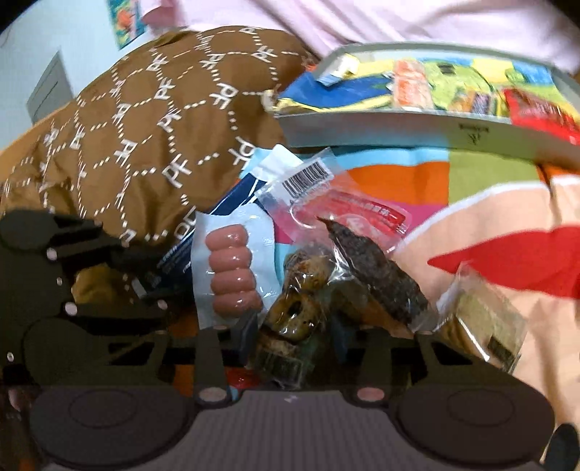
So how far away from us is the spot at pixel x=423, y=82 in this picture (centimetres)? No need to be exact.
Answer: 20 cm
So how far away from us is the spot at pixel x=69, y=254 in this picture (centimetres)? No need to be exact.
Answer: 12 cm
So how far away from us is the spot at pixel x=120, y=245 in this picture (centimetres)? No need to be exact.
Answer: 16 cm
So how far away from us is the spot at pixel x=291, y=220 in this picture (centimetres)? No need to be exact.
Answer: 18 cm
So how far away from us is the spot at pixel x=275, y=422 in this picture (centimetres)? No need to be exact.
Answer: 5 cm
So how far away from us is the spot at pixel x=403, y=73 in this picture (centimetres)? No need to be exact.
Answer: 21 cm
